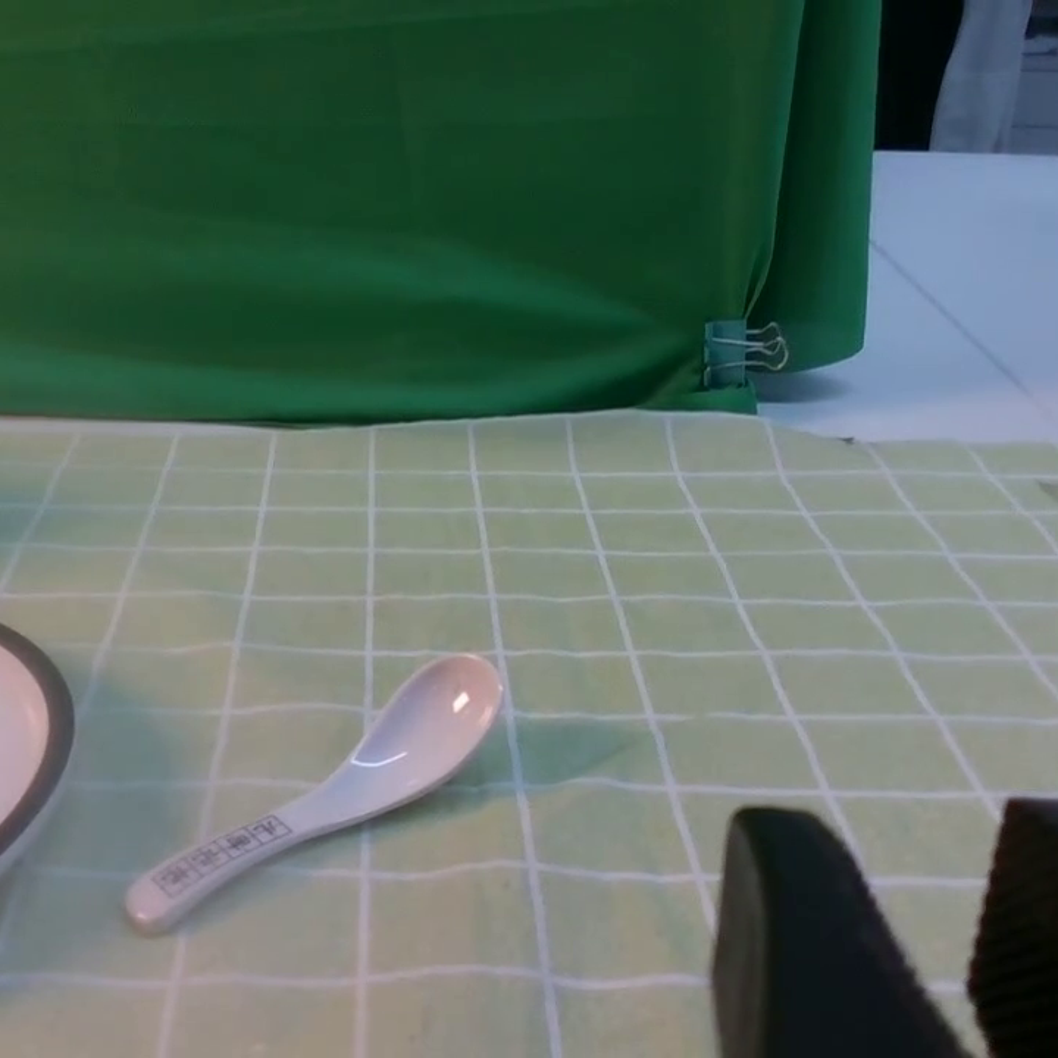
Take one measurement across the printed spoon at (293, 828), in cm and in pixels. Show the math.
Real size ≈ 13.2 cm
Edges: (155, 932), (498, 675)
Size in pixels = √((498 − 155)² + (932 − 675)²) = 429 px
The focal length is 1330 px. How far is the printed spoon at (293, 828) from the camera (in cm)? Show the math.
Depth = focal length × real size ÷ size in pixels = 1330 × 13.2 ÷ 429 = 40.9 cm
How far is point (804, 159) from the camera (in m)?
0.637
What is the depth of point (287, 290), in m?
0.647
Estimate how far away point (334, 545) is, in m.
0.555
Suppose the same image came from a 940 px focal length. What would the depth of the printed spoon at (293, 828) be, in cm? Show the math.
Depth = focal length × real size ÷ size in pixels = 940 × 13.2 ÷ 429 = 28.9 cm
